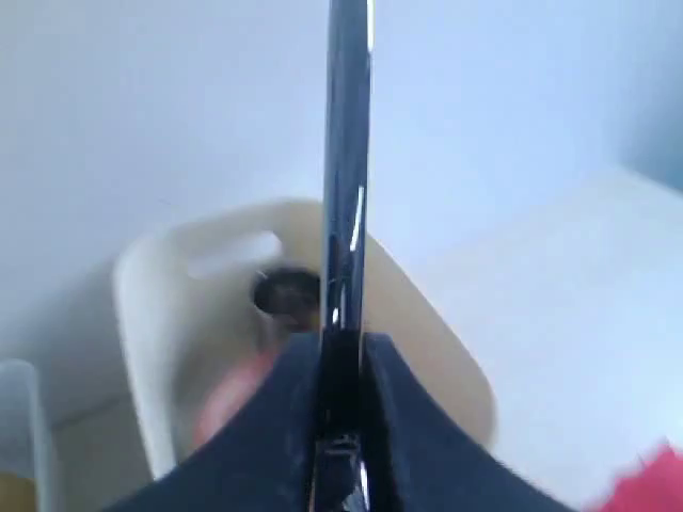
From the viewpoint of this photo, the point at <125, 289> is 35.2 centimeters away.
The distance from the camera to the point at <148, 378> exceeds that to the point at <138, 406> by 6.5 centimeters.
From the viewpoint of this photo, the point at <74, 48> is 30.3 centimeters away.
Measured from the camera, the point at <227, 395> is 34.7 centimeters away.
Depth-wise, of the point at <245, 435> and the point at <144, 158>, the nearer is the point at <245, 435>.
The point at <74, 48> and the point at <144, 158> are 8.0 centimeters apart.
